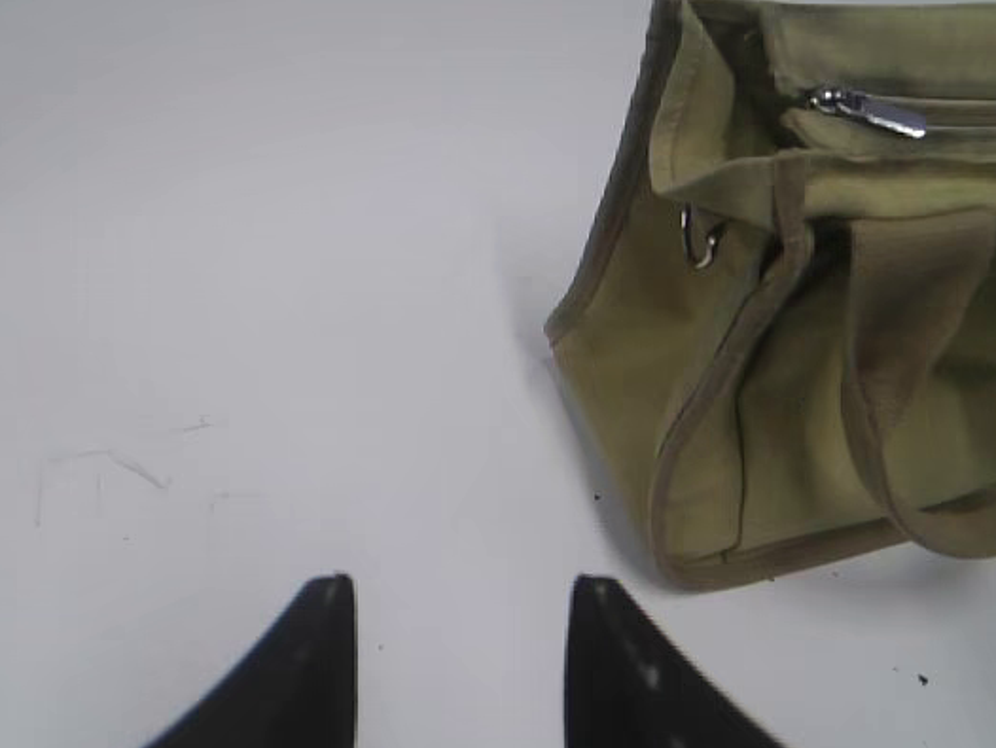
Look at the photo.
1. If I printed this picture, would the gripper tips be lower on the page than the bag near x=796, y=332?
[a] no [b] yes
[b] yes
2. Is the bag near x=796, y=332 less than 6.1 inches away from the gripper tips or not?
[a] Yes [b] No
[b] No
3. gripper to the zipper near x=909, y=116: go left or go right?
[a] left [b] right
[b] right
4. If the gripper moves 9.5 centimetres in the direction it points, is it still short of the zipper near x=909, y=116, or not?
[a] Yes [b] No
[a] Yes
